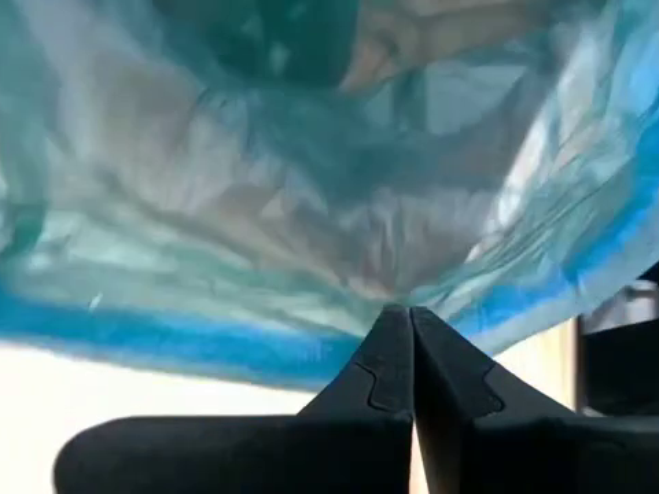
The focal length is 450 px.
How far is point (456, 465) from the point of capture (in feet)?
0.217

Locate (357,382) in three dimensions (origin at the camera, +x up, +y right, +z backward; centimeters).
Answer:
(-2.0, 0.4, -6.7)

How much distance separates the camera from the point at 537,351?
45.2 centimetres

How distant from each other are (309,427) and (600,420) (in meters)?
0.024

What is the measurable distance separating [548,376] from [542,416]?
1.539ft

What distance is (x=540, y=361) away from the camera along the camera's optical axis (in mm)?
454

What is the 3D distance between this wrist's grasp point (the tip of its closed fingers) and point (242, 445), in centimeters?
7.8

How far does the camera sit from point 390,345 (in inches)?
3.15

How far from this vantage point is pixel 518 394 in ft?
0.200

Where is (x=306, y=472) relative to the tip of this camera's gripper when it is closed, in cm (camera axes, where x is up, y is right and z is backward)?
(0.2, -2.3, 7.2)

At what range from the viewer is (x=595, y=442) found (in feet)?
0.108

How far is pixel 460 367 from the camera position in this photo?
71mm

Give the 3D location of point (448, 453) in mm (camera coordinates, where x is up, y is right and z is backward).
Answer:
(-34, 19, -70)

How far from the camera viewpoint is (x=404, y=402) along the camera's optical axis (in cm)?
6.1

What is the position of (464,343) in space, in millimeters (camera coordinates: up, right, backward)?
(-18, 25, -80)

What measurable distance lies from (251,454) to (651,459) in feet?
0.105

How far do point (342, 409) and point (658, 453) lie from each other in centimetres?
3.6

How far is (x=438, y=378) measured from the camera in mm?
73

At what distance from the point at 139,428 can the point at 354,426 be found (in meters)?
0.017
